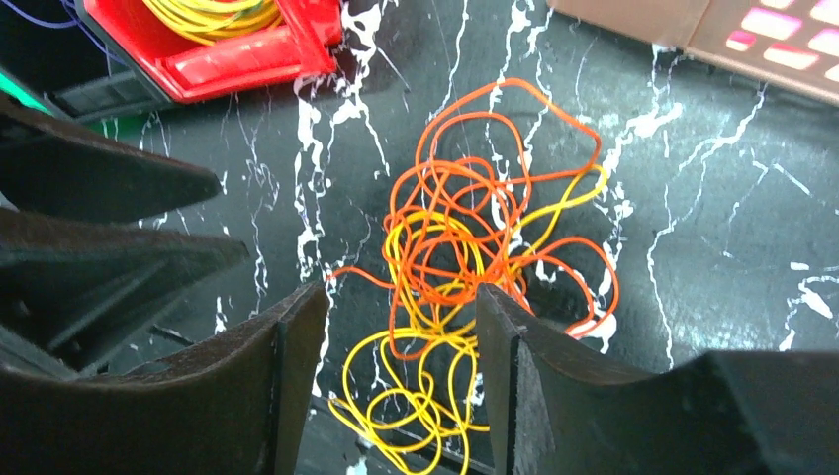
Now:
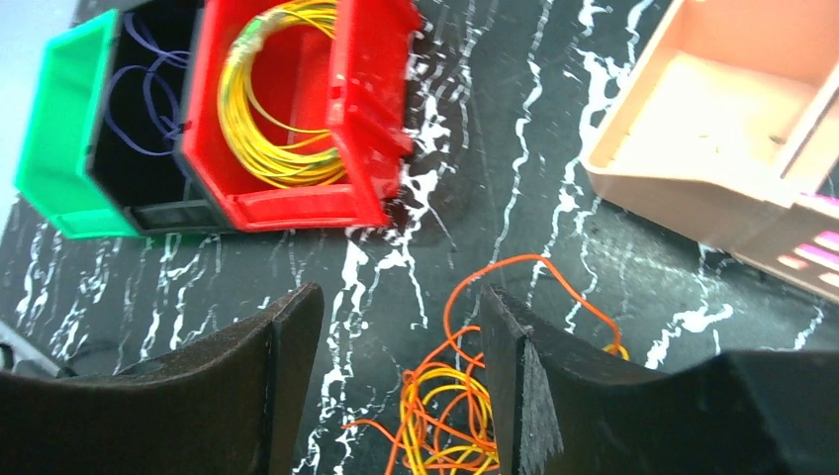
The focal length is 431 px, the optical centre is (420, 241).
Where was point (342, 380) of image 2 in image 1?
[315, 240]
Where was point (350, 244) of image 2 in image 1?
[300, 102]
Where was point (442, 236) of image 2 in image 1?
[394, 77]
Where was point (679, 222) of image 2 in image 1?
[631, 18]
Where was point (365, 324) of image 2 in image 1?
[329, 181]
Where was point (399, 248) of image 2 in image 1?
[351, 98]
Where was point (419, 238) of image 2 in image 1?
[371, 84]
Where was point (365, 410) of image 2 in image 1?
[342, 262]
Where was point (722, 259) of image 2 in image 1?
[675, 58]
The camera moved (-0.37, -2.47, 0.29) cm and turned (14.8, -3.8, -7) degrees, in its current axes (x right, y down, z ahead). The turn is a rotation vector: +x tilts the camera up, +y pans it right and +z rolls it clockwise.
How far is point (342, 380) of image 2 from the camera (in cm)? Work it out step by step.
In image 1: (315, 240)
Lens distortion: small
Without the rotation = (315, 240) rotated by (-14.8, 3.8, 7) degrees = (336, 341)
Disparity in y = 341 - 380 = -39 px
Pixels from centre = 341 - 241 = 100 px
Depth = (focal length * move down - pixels from centre * move ahead) / disparity = (431 * (-2.47) - 100 * 0.29) / (-39) = (-1064.57 - 29) / (-39) = -1093.57 / (-39) = 28.0 cm
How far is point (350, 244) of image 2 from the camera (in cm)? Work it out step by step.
In image 1: (300, 102)
Lens distortion: small
Without the rotation = (300, 102) rotated by (-14.8, 3.8, 7) degrees = (346, 208)
Disparity in y = 208 - 244 = -36 px
Pixels from centre = 208 - 241 = -33 px
Depth = (focal length * move down - pixels from centre * move ahead) / disparity = (431 * (-2.47) - (-33) * 0.29) / (-36) = (-1064.57 - (-9.57)) / (-36) = -1055 / (-36) = 29.3 cm
